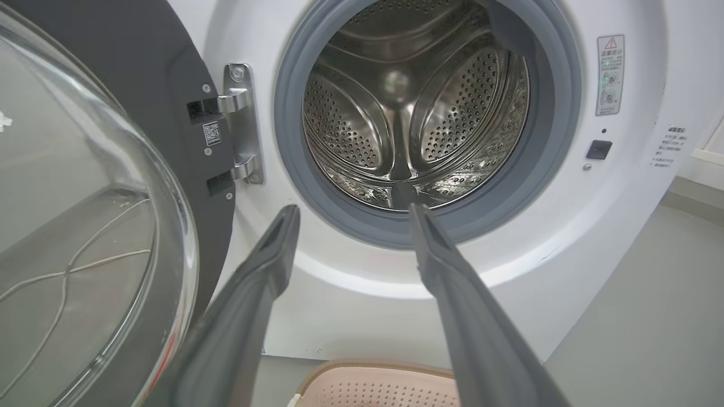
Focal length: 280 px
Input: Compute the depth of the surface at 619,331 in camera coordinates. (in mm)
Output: 639
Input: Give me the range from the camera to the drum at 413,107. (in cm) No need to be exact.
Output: 68
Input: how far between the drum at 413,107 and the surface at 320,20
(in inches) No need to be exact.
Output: 17
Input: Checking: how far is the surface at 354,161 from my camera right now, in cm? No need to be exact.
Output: 76
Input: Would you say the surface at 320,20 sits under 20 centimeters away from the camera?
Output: Nope.
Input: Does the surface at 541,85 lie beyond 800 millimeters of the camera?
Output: Nope.
